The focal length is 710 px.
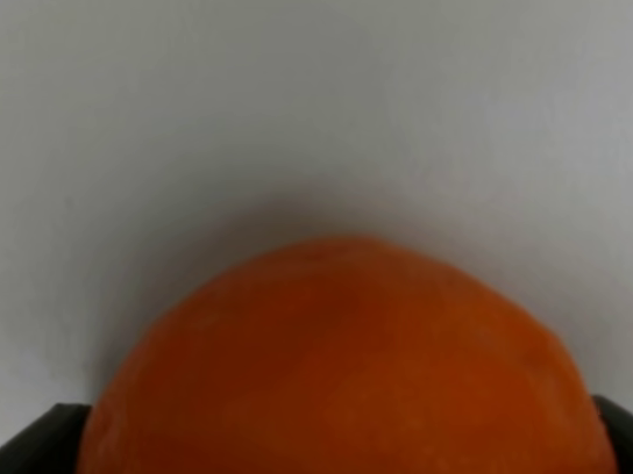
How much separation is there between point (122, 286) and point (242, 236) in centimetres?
2.3

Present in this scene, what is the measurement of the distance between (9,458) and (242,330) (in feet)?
0.12

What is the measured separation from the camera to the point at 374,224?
11.7cm

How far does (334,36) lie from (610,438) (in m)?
0.07

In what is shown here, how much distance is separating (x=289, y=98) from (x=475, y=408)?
0.06 m

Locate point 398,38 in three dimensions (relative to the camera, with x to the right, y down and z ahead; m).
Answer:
(0.012, -0.030, 0.109)

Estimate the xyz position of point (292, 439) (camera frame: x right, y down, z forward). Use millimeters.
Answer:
(-3, 22, 75)

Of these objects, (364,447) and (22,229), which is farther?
(22,229)

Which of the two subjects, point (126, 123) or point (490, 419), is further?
point (126, 123)

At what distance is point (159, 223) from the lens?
118mm

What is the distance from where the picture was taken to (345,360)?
0.08 metres

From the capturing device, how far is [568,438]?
8.3 centimetres

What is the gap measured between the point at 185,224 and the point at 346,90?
1.35 inches

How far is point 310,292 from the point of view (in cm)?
8.6

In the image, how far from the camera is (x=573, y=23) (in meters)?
0.11

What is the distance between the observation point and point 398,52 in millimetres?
110

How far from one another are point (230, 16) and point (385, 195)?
0.121 feet

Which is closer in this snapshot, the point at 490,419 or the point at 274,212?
the point at 490,419

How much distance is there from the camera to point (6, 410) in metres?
0.13

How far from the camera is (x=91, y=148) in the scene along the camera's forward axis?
0.375ft

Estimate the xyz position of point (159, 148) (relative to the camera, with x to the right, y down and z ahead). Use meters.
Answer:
(-0.025, -0.014, 0.114)
